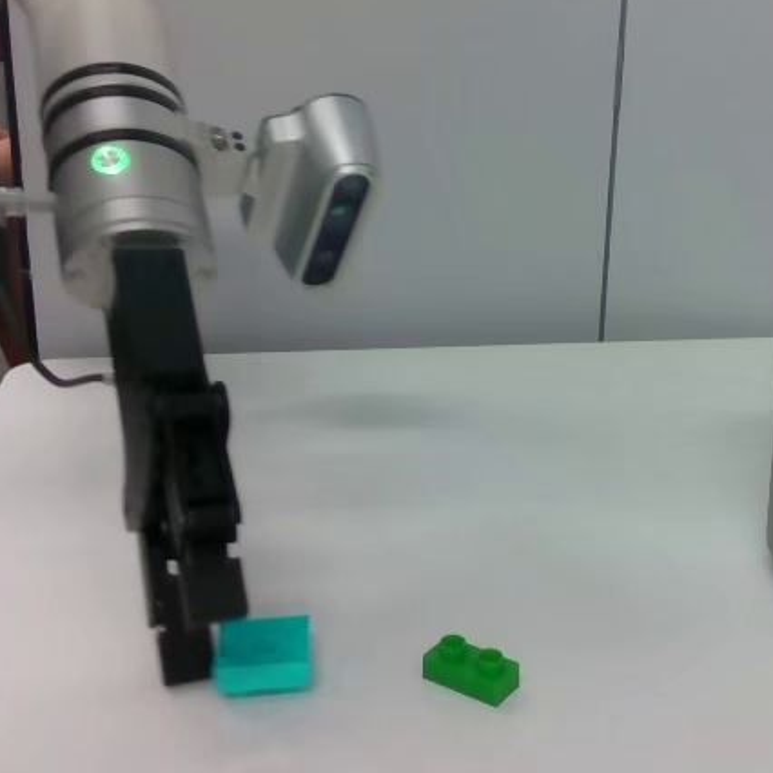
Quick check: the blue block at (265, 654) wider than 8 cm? no
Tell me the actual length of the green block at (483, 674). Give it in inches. about 1.4 in
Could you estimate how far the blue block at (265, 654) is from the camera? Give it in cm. about 39.2 cm
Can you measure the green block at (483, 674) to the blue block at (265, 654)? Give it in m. about 0.078 m
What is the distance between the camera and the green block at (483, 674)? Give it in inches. about 15.3 in
